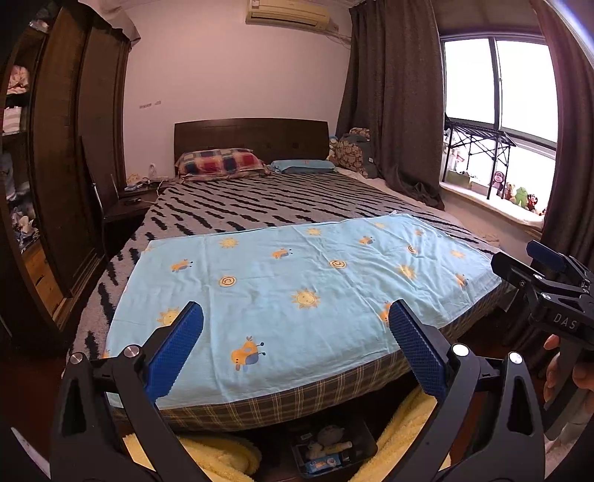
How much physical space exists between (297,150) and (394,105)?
1.01m

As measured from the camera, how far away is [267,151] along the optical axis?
199.5 centimetres

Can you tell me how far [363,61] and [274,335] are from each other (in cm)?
233.2

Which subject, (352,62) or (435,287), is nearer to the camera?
(435,287)

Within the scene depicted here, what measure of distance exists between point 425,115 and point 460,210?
2.224 ft

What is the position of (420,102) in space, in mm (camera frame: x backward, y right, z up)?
(-1197, 846, 938)

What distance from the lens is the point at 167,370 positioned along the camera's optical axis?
0.07m

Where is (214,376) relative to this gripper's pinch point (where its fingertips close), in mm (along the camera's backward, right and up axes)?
(-166, -131, -183)

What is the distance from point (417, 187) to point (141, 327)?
1641 mm

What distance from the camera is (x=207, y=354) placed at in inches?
12.86

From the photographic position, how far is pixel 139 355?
62 mm

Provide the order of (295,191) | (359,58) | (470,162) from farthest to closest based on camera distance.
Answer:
(359,58), (470,162), (295,191)

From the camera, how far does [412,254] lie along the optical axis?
65.2 cm

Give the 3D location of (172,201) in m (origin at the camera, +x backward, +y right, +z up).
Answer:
(-1.120, -0.690, 0.207)

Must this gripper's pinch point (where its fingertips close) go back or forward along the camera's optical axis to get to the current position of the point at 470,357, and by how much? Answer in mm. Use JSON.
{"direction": "back", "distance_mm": 74}

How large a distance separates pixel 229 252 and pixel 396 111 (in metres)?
1.57

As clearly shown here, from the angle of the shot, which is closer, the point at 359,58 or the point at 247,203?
the point at 247,203

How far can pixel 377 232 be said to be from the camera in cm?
80.3

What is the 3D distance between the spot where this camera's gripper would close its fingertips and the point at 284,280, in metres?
0.41

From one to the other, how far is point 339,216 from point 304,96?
5.406 feet

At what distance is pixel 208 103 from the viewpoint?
1.69m

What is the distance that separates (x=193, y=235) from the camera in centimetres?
72.8

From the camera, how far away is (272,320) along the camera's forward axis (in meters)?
0.41

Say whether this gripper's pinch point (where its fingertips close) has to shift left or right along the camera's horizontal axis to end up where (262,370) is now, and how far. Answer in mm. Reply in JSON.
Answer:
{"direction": "left", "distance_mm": 55}

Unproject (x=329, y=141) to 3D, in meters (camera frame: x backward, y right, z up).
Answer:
(-2.165, 0.331, 0.988)

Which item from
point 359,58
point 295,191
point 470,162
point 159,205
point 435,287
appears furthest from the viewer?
point 359,58

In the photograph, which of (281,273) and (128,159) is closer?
(281,273)
